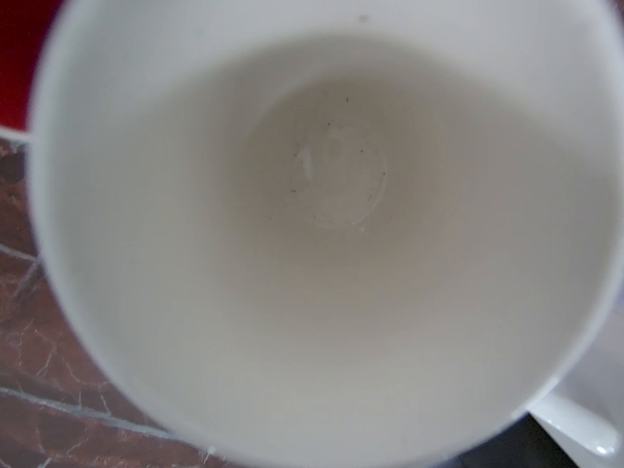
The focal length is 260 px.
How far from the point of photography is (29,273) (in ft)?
0.625

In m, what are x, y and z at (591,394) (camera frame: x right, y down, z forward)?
(0.126, 0.068, 0.108)

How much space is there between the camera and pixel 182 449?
0.718 feet

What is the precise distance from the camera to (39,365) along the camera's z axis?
20.7cm

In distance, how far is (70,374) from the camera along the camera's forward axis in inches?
8.18

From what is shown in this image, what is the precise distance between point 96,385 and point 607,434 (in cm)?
30.5

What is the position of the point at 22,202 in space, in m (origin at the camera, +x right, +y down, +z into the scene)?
(-0.180, -0.018, 0.180)

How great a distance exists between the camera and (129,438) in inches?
8.63

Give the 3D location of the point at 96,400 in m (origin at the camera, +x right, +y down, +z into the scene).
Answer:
(-0.161, 0.117, 0.212)

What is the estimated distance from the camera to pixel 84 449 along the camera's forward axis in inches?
8.79

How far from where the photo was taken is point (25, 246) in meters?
0.186

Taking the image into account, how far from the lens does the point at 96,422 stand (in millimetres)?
217

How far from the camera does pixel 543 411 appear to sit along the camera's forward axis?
0.112 metres
